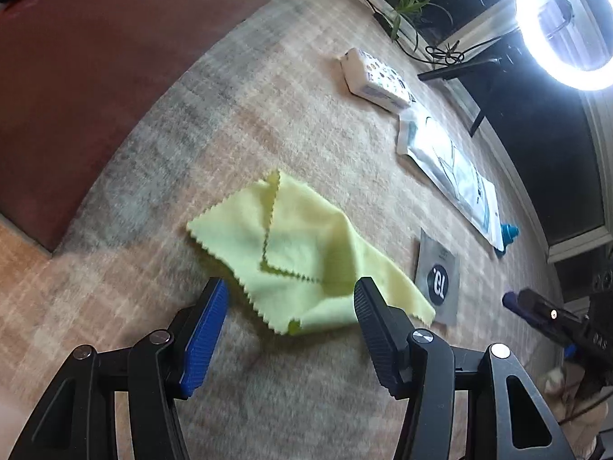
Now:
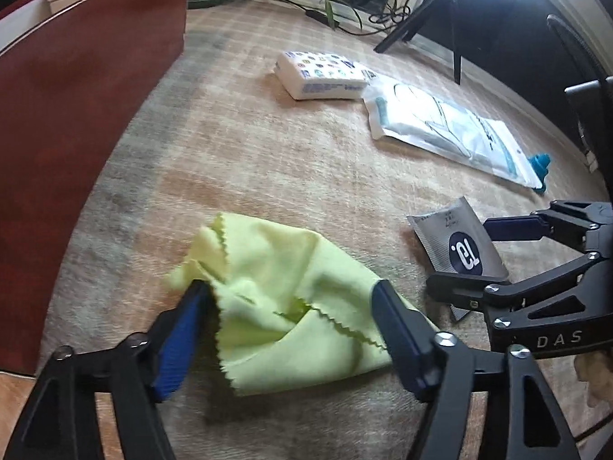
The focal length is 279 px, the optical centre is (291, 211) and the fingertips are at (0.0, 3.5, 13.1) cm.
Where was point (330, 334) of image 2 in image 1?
[339, 297]
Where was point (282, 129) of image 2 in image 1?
[336, 112]
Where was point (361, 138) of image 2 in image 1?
[388, 148]
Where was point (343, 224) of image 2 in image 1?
[359, 209]
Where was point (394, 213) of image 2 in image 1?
[394, 217]
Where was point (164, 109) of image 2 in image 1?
[246, 47]
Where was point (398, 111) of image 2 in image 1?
[422, 140]
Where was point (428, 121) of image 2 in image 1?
[441, 158]
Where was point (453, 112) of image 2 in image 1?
[461, 159]
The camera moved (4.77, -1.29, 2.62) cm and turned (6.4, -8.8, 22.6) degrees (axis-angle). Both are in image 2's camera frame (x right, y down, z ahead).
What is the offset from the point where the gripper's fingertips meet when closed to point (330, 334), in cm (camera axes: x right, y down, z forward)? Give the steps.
Same point in image 1: (339, 297)
Lens distortion: small
With the camera's turn undone = (339, 297) rotated by (-6.4, 8.8, -22.6) degrees = (425, 300)
Parallax in x = 425 − 330 = 95 px
Pixels from centre = 425 − 291 = 134 px
Depth = (focal length × move right − pixels from centre × move ahead) ÷ parallax = (279 × 4.77 − 134 × 2.62) ÷ 95 = (1330.83 − 351.08) ÷ 95 = 979.75 ÷ 95 = 10.3 cm
Right of the camera ≈ 1.6 cm
Down from the camera ≈ 4.9 cm
From the fingertips = (right, down, depth) − fingertips = (1.6, 4.9, 10.3) − (0.0, 3.5, 13.1) = (1.6, 1.4, -2.8) cm
Between the fingers? maybe
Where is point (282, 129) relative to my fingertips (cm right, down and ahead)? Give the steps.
Same point in image 1: (336, 112)
Lens distortion: small
With the camera's turn undone = (336, 112) rotated by (-6.4, 8.8, -22.6) degrees = (342, 125)
Parallax in x = 342 − 282 = 60 px
Pixels from centre = 342 − 291 = 51 px
Depth = (focal length × move right − pixels from centre × move ahead) ÷ parallax = (279 × 4.77 − 51 × 2.62) ÷ 60 = (1330.83 − 133.62) ÷ 60 = 1197.21 ÷ 60 = 20.0 cm
Right of the camera ≈ -0.6 cm
Down from the camera ≈ -6.1 cm
From the fingertips = (right, down, depth) − fingertips = (-0.6, -6.1, 20.0) − (0.0, 3.5, 13.1) = (-0.6, -9.6, 6.9) cm
Between the fingers? no
